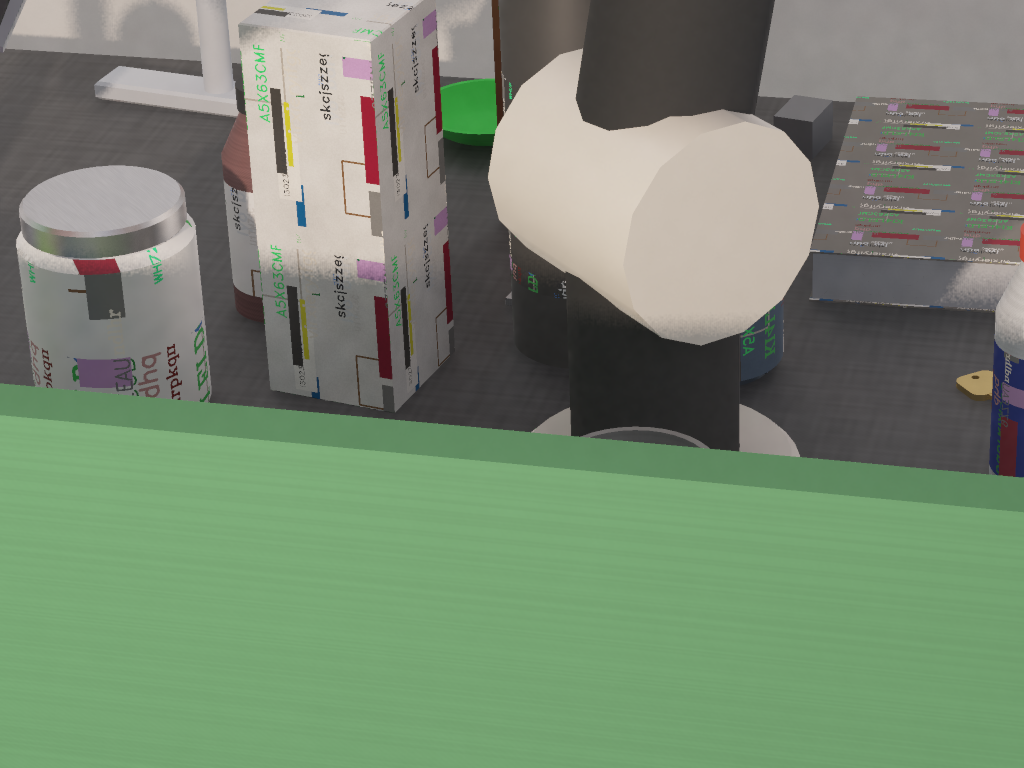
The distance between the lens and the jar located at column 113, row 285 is 4.7 ft.
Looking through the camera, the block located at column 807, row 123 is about 5.7 ft away.
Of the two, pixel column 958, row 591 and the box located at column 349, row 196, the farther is the box located at column 349, row 196.
